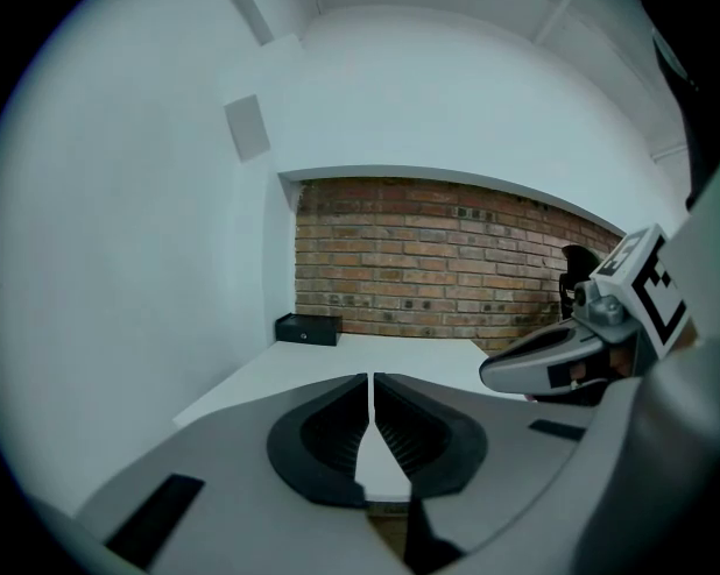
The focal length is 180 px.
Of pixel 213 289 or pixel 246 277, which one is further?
pixel 246 277

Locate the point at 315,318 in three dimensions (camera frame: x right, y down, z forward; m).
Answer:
(-0.188, 0.129, 0.719)

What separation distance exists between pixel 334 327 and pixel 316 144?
2.253 feet

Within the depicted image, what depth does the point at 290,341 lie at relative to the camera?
0.63m

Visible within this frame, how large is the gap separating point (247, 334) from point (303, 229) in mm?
491

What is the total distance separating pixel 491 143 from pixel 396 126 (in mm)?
373

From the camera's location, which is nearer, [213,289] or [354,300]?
[213,289]

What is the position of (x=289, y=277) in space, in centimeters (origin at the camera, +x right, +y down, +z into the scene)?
(-30.5, -4.3, 73.5)

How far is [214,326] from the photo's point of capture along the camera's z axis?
19.90 inches

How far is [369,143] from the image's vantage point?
20.61 inches

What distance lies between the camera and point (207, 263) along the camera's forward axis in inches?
18.64

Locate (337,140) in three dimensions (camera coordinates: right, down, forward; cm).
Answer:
(-8.7, -54.0, 53.3)

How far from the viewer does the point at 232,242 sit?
1.859 feet

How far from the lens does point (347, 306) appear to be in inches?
29.44

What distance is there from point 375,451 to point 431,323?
0.57m

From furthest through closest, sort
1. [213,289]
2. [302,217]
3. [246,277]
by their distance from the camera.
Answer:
[302,217] → [246,277] → [213,289]

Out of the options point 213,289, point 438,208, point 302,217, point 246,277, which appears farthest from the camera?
point 302,217

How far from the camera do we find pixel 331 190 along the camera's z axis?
2.320 ft

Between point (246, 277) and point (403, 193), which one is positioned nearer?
point (246, 277)

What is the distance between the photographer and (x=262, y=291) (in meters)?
0.58

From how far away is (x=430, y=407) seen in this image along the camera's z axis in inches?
2.33

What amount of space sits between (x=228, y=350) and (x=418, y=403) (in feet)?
2.45

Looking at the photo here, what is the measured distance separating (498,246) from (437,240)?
290 mm
